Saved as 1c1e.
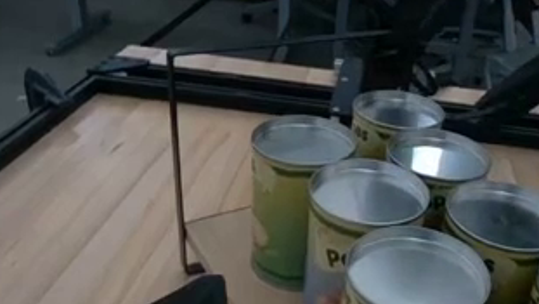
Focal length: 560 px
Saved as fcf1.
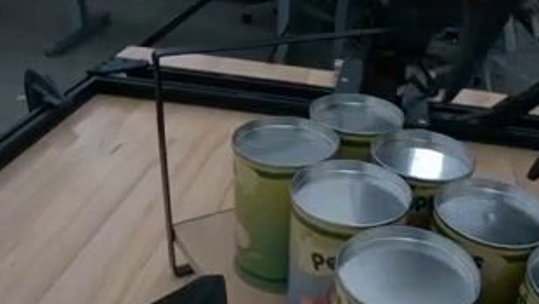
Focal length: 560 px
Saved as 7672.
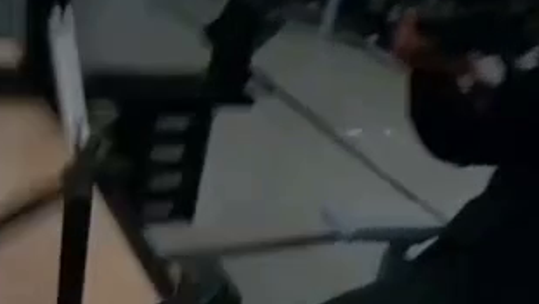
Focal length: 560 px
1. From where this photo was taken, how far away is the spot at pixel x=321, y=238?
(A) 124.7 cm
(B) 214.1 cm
(B) 214.1 cm
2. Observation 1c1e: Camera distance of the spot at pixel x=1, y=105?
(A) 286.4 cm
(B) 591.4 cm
(A) 286.4 cm
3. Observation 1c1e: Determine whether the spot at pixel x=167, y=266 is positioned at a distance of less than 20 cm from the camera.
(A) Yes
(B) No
(B) No
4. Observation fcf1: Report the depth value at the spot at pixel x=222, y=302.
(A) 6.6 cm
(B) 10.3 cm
(B) 10.3 cm
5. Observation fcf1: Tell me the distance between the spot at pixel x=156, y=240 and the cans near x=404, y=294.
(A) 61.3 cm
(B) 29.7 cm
(B) 29.7 cm
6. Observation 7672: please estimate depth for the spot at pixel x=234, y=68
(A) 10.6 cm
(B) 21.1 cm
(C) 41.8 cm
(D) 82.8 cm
(D) 82.8 cm
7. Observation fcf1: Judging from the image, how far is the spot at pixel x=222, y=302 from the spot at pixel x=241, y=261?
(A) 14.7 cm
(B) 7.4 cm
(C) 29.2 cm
(C) 29.2 cm
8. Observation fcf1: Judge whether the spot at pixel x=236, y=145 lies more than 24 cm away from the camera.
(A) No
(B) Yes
(B) Yes
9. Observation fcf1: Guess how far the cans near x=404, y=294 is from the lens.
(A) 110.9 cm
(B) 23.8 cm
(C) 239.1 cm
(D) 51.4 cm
(B) 23.8 cm
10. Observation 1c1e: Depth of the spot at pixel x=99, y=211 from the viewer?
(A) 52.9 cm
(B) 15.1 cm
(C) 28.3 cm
(A) 52.9 cm
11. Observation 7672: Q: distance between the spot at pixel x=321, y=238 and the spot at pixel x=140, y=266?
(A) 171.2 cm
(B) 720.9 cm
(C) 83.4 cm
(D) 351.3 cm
(A) 171.2 cm
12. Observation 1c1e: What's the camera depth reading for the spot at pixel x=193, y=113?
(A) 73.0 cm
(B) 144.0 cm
(A) 73.0 cm
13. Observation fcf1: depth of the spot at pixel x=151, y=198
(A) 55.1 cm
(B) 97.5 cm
(A) 55.1 cm
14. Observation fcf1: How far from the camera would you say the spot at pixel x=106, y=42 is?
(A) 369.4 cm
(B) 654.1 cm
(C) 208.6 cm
(A) 369.4 cm
